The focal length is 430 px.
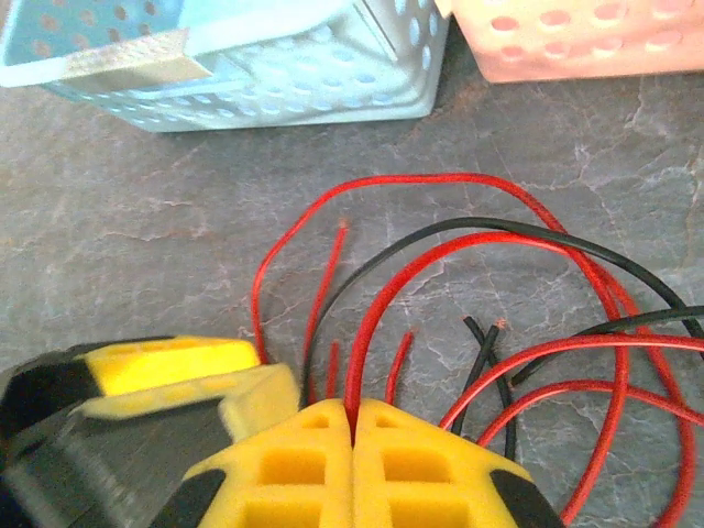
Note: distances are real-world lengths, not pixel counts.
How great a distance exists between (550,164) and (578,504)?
11.4cm

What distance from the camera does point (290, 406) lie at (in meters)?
0.144

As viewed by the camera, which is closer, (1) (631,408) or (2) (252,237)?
(1) (631,408)

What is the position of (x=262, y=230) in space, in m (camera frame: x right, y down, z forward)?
(-0.048, -0.015, 0.219)

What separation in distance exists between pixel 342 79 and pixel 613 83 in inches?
3.86

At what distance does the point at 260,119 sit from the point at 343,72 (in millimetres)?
75

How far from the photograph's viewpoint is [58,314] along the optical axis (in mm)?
292

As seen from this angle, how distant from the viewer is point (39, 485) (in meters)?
0.096

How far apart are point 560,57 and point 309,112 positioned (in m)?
0.104

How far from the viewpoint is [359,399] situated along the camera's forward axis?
8.8cm

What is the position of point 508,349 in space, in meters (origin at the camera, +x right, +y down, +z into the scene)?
(0.054, 0.032, 0.153)

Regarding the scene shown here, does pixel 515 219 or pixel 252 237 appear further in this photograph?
pixel 252 237

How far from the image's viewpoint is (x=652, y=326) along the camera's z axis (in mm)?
134

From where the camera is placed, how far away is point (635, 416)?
0.434 ft

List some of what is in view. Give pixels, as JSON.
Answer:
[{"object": "red cable", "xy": [369, 330]}]

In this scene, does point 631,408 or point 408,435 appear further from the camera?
point 631,408

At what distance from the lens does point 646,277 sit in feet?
0.418

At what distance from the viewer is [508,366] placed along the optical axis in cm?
13.8
